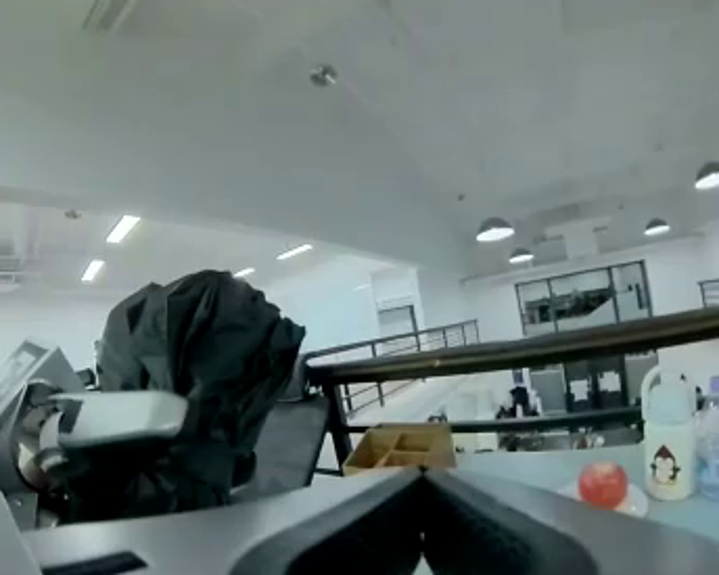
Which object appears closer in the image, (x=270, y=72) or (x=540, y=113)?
(x=270, y=72)

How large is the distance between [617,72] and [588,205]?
2.87 m

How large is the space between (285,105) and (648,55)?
371.4 cm

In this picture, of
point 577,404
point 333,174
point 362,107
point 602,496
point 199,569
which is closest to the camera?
point 199,569

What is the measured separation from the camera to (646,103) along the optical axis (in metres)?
2.51

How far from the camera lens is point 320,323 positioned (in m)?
5.68

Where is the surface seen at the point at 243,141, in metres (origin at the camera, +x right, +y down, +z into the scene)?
(-1.054, -1.285, 2.705)

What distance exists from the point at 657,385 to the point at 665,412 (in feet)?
0.14

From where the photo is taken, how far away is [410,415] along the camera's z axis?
3.71m

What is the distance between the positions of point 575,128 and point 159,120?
4414 millimetres

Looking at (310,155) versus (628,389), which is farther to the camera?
(628,389)

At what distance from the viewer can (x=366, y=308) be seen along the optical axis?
5524mm

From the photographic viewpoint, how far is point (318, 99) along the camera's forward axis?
9.596ft

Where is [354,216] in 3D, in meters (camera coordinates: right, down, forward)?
(-0.075, -0.847, 3.773)

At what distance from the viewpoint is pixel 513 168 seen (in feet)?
13.42

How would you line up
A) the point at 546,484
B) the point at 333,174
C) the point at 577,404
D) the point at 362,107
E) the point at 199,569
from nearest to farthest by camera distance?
the point at 199,569, the point at 546,484, the point at 362,107, the point at 333,174, the point at 577,404

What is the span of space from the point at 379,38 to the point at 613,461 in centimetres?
313.4

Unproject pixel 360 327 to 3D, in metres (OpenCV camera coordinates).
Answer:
(0.007, 0.684, 5.453)

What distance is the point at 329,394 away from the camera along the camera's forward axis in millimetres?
1058

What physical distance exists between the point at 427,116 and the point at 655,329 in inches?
132.88

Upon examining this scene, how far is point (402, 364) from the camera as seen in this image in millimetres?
895

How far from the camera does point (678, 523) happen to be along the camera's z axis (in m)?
0.22

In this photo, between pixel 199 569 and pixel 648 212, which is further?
pixel 648 212
